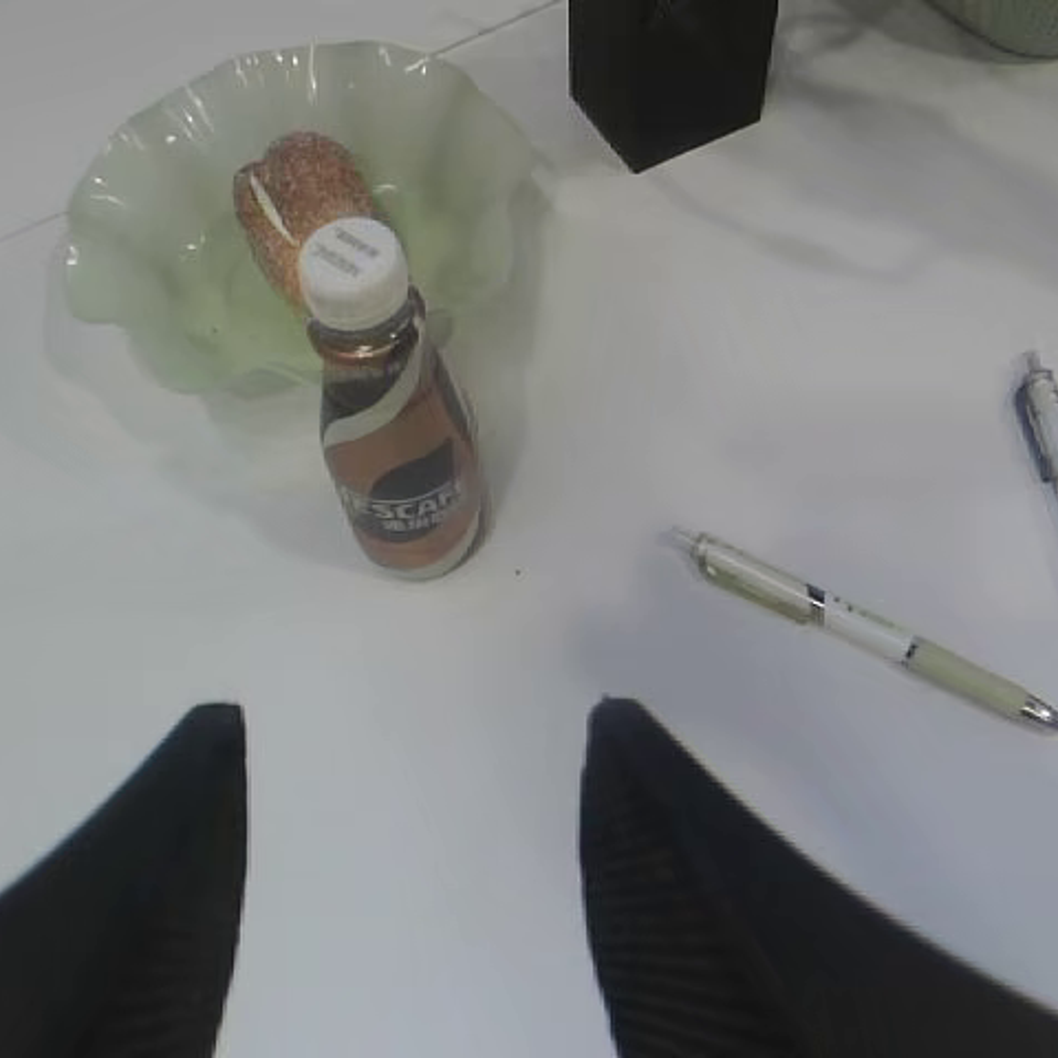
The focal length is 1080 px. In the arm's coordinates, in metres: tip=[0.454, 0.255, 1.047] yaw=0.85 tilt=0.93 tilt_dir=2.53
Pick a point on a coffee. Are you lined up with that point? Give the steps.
Coffee: at (395, 444)
Spot straight below the gripper: (522, 1041)
Gap right in the image ≈ -0.027 m
Gap up in the image ≈ 0.169 m
Image right, in the arm's axes = (cos(yaw), sin(yaw)) = (cos(0.85), sin(0.85)) = (0.660, 0.751)
Image up, in the arm's axes = (-sin(yaw), cos(yaw)) = (-0.751, 0.660)
Move = gap right · image right + gap up · image up = -0.027 · (0.660, 0.751) + 0.169 · (-0.751, 0.660) = (-0.145, 0.091) m
Goal = tip + move = (0.454, 0.255) + (-0.145, 0.091) = (0.309, 0.346) m
Distance to move = √((-0.145)² + 0.091²) = 0.171 m
Lined up (within 0.02 m)? 0.171 ≥ 0.02, so no
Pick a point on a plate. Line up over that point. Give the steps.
Plate: at (159, 287)
Spot straight below the gripper: (522, 1041)
Gap right in the image ≈ -0.154 m
Gap up in the image ≈ 0.324 m
Image right, in the arm's axes = (cos(yaw), sin(yaw)) = (cos(0.85), sin(0.85)) = (0.660, 0.751)
Image up, in the arm's axes = (-sin(yaw), cos(yaw)) = (-0.751, 0.660)
Move = gap right · image right + gap up · image up = -0.154 · (0.660, 0.751) + 0.324 · (-0.751, 0.660) = (-0.345, 0.098) m
Goal = tip + move = (0.454, 0.255) + (-0.345, 0.098) = (0.109, 0.353) m
Distance to move = √((-0.345)² + 0.098²) = 0.359 m
Lined up already (within 0.02 m)? 0.359 ≥ 0.02, so no
